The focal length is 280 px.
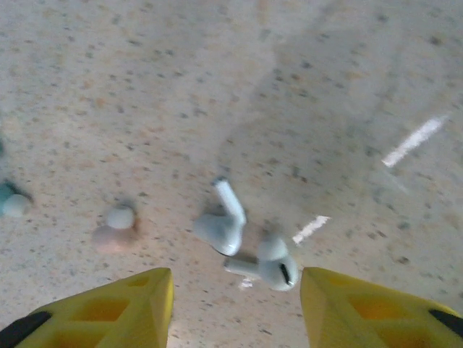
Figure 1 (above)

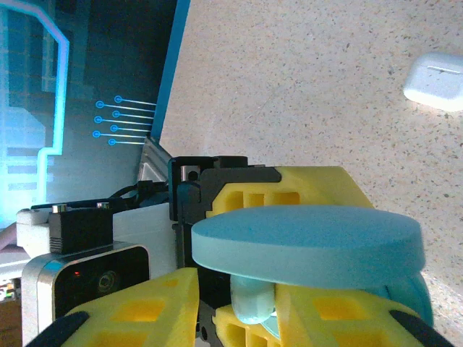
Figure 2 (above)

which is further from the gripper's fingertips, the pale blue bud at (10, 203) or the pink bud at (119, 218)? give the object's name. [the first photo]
pale blue bud
